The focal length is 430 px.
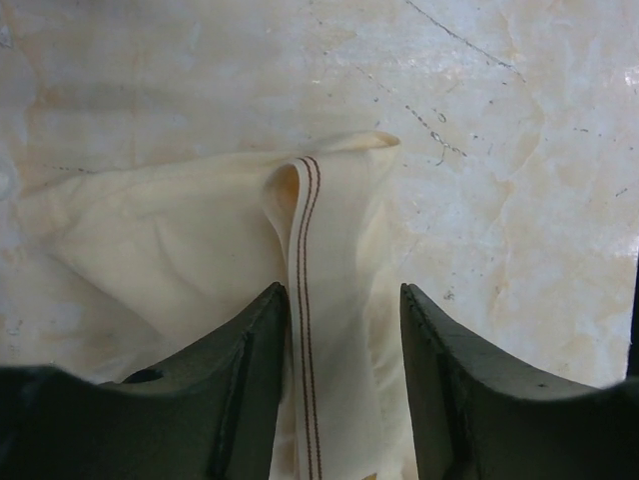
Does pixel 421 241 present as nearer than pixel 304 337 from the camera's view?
No

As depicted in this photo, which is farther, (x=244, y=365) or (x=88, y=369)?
(x=88, y=369)

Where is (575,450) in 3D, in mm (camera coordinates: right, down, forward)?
(25, 20, 40)

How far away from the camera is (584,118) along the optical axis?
0.175 meters

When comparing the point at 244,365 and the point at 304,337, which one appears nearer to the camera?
the point at 244,365

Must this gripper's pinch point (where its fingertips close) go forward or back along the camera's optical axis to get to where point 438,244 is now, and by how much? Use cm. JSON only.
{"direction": "forward", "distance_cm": 3.0}

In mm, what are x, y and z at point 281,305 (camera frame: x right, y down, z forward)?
(-12, 20, 134)

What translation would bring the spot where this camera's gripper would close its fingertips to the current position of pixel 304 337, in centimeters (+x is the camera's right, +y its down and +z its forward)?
(-1.3, 1.2, -0.9)

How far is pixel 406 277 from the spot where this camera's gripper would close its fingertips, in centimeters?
4.2

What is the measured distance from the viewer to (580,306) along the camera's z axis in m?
0.183

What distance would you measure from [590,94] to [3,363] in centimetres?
26.7

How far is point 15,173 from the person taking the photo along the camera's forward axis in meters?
0.173

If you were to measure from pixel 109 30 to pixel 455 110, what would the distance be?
0.139 meters

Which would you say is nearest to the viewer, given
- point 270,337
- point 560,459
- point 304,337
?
point 560,459

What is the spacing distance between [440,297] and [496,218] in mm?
41

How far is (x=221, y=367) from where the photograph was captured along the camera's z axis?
81 mm

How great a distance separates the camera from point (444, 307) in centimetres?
18.2

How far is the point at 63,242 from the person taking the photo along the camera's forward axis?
17.5 centimetres

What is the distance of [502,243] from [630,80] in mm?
88

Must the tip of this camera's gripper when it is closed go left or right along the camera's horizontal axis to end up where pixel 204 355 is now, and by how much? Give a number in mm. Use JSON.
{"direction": "left", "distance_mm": 32}

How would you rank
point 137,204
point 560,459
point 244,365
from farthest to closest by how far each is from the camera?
point 137,204, point 244,365, point 560,459

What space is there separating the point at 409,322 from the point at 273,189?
6.6 centimetres

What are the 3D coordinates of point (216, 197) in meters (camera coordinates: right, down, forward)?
(-0.040, -0.016, 0.168)

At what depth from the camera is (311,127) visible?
0.173m

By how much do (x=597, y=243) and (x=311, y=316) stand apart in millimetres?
132

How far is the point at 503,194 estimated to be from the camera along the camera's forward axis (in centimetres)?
17.7

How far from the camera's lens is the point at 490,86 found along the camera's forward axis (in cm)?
17.3
